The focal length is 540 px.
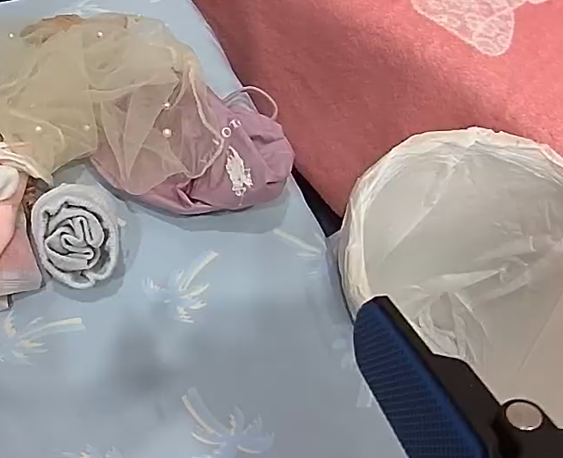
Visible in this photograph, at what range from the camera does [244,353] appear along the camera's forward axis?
11.72 inches

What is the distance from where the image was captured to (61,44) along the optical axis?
31.6 cm

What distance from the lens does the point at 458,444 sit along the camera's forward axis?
8.3 cm

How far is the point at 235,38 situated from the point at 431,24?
0.850 feet

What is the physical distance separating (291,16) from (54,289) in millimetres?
372

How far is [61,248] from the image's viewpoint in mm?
278

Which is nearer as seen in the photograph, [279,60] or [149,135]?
[149,135]

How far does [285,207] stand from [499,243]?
0.229 metres

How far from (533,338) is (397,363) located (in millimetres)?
428

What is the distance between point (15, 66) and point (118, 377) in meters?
0.225

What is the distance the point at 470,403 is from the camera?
3.45 inches

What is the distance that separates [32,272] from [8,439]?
99 millimetres

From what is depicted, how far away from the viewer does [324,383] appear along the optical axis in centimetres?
29.3

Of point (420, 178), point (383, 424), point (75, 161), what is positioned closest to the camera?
point (383, 424)

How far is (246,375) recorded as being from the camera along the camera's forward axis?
11.42 inches

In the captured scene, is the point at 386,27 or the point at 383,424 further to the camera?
the point at 386,27

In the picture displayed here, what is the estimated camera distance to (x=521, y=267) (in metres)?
0.466

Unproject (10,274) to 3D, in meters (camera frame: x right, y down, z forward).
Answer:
(-0.152, 0.030, 0.280)

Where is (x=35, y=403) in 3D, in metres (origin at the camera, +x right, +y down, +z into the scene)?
(-0.125, 0.098, 0.258)

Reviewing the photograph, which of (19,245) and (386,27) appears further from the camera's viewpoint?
(386,27)

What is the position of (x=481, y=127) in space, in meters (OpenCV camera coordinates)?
(0.174, -0.078, 0.434)

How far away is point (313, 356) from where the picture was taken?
0.302 metres

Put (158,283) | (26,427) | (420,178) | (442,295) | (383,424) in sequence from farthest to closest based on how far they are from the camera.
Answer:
1. (442,295)
2. (420,178)
3. (158,283)
4. (383,424)
5. (26,427)
